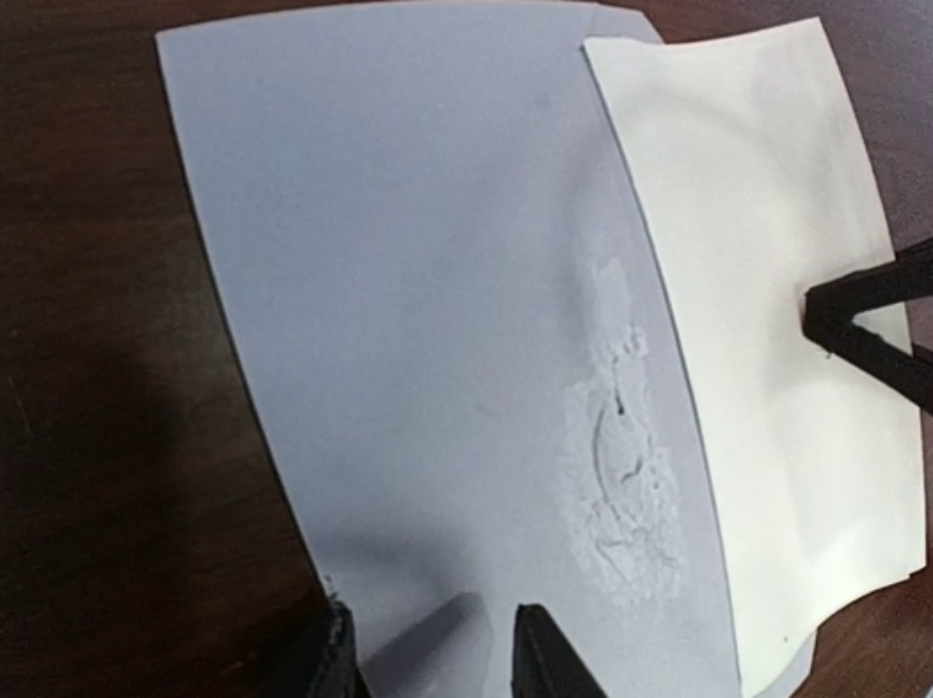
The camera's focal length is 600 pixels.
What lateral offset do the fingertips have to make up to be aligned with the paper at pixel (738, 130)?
Maybe 0.091 m to the right.

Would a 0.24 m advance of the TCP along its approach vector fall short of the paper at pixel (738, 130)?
No.

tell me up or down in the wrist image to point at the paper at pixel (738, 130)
It's up.

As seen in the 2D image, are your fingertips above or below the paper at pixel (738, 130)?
In the 2D image, the fingertips are below the paper at pixel (738, 130).

